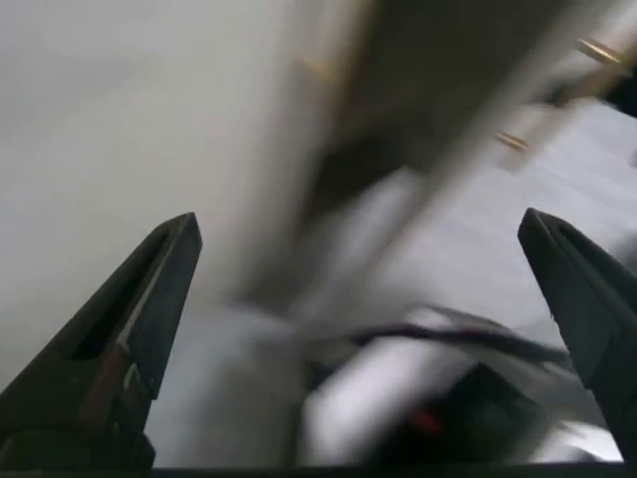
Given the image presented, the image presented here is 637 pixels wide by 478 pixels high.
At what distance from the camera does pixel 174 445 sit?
2.291 feet

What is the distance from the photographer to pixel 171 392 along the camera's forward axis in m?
0.728

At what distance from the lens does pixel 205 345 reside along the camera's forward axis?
2.530ft

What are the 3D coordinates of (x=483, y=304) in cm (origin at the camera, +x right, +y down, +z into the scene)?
(37.3, 14.8, 96.1)

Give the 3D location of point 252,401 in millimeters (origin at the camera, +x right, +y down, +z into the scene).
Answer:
(-115, 286, 757)

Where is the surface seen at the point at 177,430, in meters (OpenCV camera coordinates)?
(-0.231, 0.314, 0.707)

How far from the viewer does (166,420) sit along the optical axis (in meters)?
0.709

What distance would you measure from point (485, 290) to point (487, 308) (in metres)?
0.044

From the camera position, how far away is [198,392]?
73.8cm

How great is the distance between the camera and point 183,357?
2.480 ft

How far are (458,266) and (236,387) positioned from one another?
0.554 meters

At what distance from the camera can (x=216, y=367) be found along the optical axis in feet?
2.502

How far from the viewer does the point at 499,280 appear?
3.268 feet

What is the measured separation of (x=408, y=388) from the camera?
608mm

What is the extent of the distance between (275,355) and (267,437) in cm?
14.0
